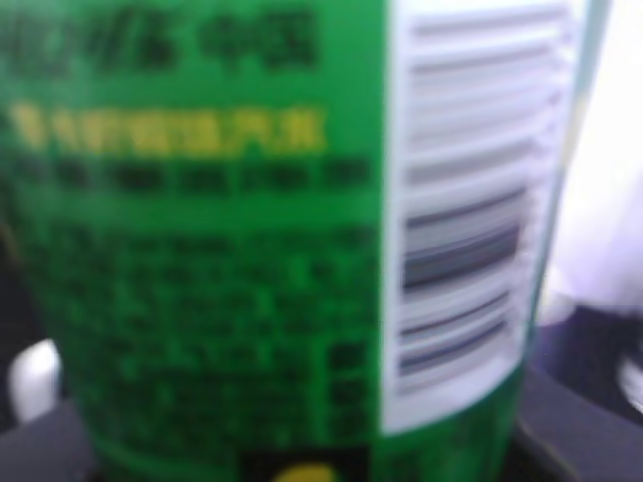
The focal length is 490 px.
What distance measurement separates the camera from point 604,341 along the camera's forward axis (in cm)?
33.1

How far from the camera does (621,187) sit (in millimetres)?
350

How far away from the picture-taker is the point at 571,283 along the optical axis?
38.3cm

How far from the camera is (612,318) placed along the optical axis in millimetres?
352

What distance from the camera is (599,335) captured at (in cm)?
33.6
